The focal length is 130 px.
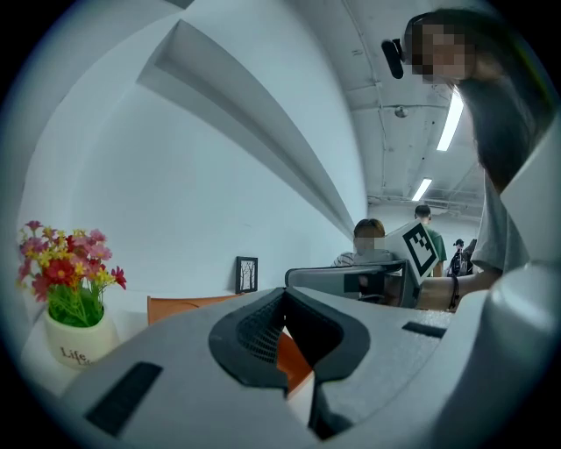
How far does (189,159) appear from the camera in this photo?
34.3 cm

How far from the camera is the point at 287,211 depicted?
0.769m

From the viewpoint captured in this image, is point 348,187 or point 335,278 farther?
point 348,187

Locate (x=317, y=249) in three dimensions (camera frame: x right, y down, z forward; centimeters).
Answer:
(33.0, 24.0, 116.4)

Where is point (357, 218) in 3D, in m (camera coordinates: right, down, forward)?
(1.262, -0.071, 2.027)

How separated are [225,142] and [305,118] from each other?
397 mm

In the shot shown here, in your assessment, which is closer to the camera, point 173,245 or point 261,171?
point 173,245

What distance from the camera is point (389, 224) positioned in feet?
11.167

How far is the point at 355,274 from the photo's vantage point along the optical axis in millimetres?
116

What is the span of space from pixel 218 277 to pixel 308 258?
2.446 ft

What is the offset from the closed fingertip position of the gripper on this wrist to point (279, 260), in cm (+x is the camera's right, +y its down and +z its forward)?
(-2.0, 15.8, 62.9)

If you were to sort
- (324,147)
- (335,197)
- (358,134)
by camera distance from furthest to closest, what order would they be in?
(358,134), (335,197), (324,147)

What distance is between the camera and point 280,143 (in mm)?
624

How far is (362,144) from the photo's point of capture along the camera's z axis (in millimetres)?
1997

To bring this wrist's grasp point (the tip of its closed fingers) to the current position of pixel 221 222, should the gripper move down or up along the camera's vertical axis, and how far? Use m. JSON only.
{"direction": "up", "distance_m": 0.056}

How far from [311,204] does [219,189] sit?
0.723 m

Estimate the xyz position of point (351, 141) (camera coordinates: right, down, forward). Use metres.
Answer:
(0.875, -1.024, 1.397)

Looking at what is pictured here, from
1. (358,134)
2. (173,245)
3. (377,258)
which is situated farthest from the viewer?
(358,134)

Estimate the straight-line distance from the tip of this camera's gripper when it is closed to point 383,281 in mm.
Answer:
99

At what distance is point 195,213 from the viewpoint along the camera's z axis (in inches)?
15.08

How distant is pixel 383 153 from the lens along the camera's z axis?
198.7 centimetres

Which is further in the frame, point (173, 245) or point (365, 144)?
point (365, 144)

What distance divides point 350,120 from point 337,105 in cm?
64.3

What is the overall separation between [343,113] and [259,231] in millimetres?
1538

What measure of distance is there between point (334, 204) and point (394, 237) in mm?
1258

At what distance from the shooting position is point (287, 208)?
0.767 meters

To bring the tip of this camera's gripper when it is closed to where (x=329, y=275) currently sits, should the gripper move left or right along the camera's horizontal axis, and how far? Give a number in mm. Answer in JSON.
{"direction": "right", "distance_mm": 40}
